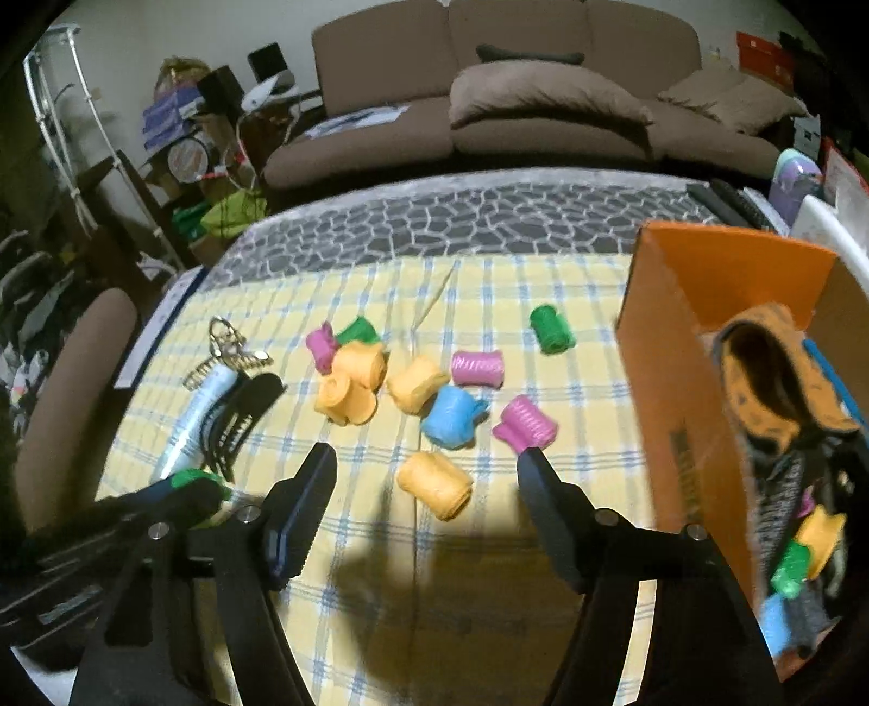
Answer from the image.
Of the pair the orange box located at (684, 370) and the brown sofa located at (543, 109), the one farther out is the brown sofa.
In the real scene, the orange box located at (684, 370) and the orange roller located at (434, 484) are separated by 13 centimetres, point to point.
